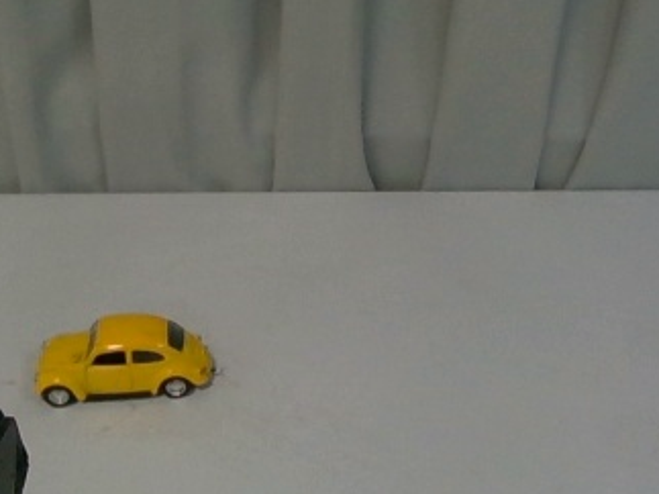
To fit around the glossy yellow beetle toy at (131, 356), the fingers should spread 0.048 m.
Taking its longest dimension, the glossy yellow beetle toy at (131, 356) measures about 0.097 m.
